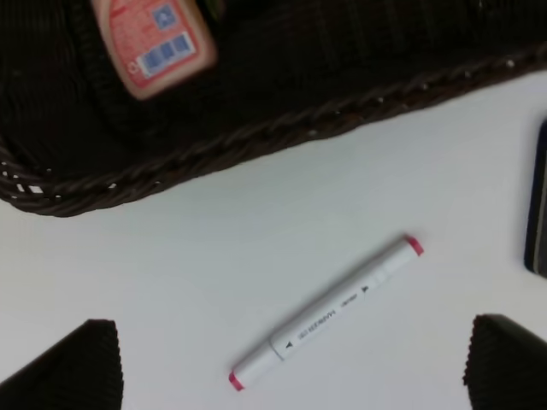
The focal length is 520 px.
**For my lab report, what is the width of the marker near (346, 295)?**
Somewhere near 16 millimeters.

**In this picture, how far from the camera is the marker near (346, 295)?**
Around 322 millimeters.

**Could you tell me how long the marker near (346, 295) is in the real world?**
Roughly 145 millimeters at its longest.

